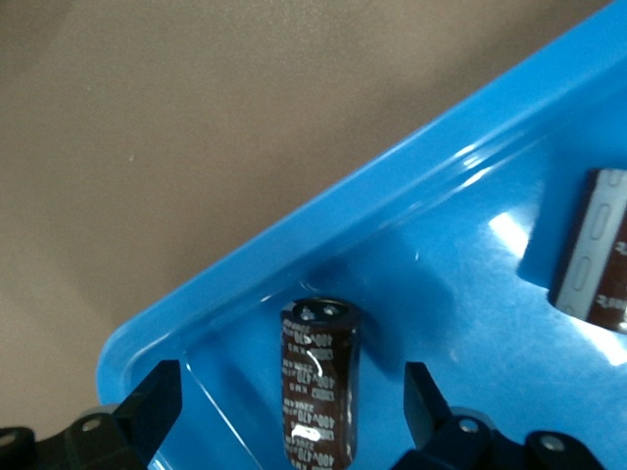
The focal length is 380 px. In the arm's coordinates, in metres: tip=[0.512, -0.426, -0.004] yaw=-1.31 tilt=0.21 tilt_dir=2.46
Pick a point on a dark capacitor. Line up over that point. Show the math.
Dark capacitor: at (321, 382)
Spot straight below the gripper: (292, 382)
Error right in the image ≈ 0.017 m
Error up in the image ≈ 0.020 m
Image right, in the arm's axes = (cos(yaw), sin(yaw)) = (cos(-1.31), sin(-1.31)) = (0.258, -0.966)
Image up, in the arm's axes = (-sin(yaw), cos(yaw)) = (0.966, 0.258)
Move = error right × image right + error up × image up = 0.017 × (0.258, -0.966) + 0.020 × (0.966, 0.258) = (0.024, -0.011) m
New position = tip + move = (0.512, -0.426) + (0.024, -0.011) = (0.536, -0.437) m
Length of the move = √(0.024² + (-0.011)²) = 0.026 m
Already lined up (within 0.02 m)? 0.026 ≥ 0.02, so no
